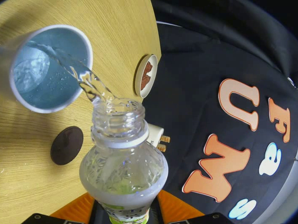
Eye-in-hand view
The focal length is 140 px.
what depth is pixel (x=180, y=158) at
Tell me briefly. Approximately 60.9 cm.
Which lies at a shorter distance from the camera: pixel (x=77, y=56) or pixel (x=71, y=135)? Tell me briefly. Pixel (x=77, y=56) is closest.
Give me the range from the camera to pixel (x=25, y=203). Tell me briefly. About 11.4 cm.
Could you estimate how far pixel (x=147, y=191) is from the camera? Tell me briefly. That's 7.3 cm.
